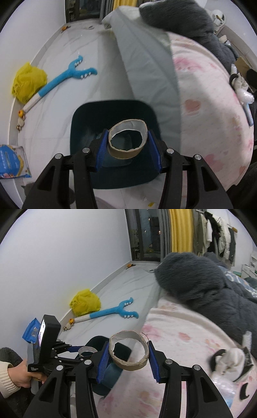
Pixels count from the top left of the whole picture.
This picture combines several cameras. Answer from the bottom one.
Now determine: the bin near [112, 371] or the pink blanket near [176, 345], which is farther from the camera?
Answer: the bin
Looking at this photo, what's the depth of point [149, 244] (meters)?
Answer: 1.747 m
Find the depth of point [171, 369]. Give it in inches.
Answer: 2.5 in
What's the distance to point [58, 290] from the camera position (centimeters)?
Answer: 75.8 cm
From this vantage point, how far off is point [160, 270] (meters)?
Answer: 0.255 m
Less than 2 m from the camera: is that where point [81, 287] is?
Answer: yes
